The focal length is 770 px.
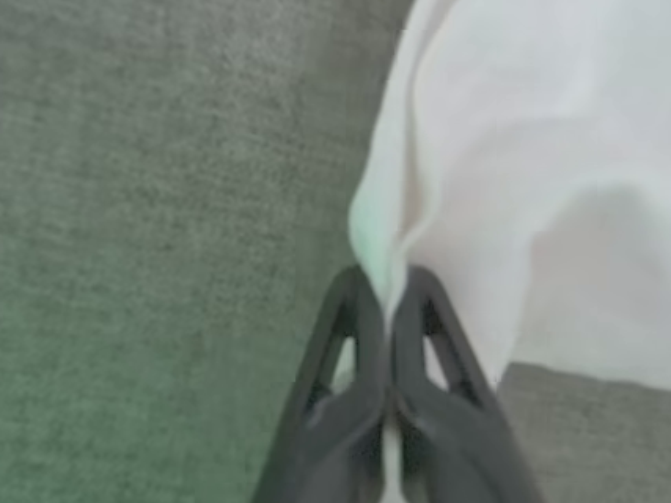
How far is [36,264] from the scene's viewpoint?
0.371ft

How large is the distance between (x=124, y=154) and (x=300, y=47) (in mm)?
31

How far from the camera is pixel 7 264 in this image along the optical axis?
0.367 ft

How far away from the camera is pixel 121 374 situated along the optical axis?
0.119m

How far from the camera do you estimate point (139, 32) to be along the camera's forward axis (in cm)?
11.1

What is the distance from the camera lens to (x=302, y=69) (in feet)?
0.387

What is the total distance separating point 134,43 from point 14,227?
0.100 feet

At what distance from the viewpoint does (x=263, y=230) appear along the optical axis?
0.395 ft

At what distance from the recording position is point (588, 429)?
5.86 inches

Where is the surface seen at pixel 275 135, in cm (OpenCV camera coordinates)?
(-0.9, -1.8, 11.9)

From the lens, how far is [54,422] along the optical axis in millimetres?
118

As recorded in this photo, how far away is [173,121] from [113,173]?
0.44 inches

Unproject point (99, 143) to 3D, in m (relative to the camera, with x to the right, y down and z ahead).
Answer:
(-0.033, -0.015, 0.112)

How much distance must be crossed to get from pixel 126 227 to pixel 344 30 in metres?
0.044

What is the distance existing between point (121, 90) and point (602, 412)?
0.105 metres

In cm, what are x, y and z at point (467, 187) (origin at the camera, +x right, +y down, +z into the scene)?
(1.9, -0.9, 11.1)

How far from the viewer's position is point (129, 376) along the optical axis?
120 mm
